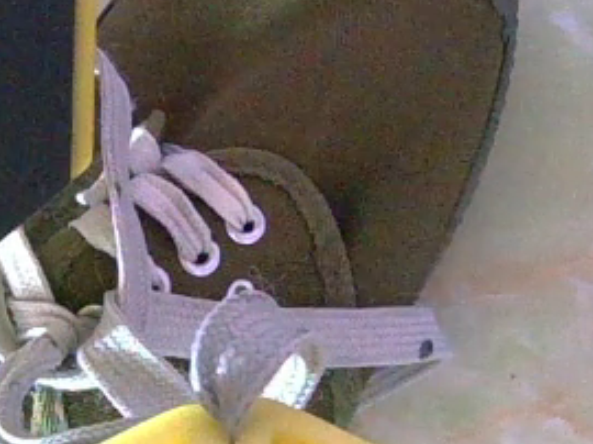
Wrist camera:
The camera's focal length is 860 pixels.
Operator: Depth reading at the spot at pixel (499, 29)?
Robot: From the viewpoint of this photo, the spot at pixel (499, 29) is 190mm away.
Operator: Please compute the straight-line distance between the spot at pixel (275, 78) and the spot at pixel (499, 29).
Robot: Measured point to point, the spot at pixel (275, 78) and the spot at pixel (499, 29) are 51mm apart.
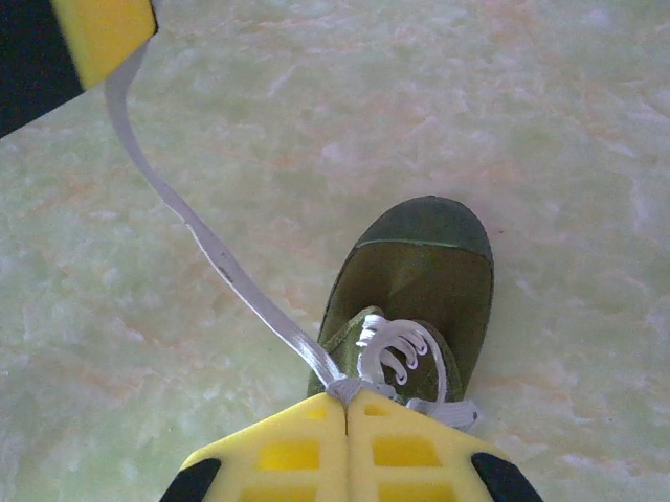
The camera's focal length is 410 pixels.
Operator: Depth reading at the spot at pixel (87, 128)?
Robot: From the viewpoint of this photo, the spot at pixel (87, 128) is 416mm away.
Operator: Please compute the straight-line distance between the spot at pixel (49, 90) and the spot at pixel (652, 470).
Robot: Measured point to point, the spot at pixel (49, 90) and the spot at pixel (652, 470) are 339mm apart.
